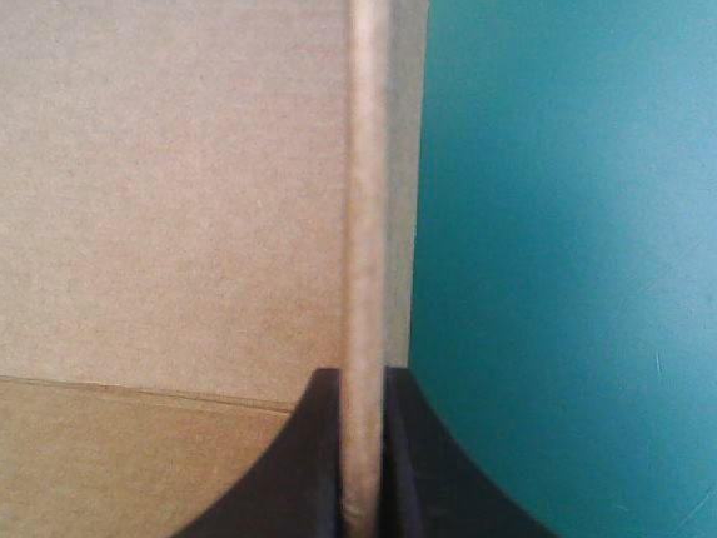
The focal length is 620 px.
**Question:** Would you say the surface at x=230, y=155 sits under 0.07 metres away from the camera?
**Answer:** no

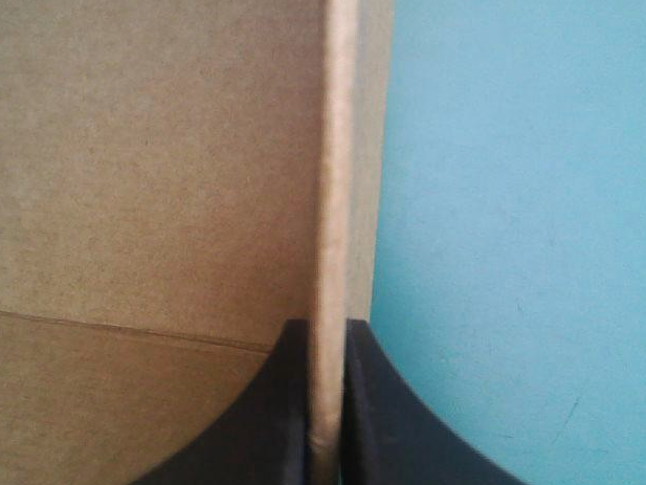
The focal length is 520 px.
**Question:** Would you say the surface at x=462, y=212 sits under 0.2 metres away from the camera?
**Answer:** no

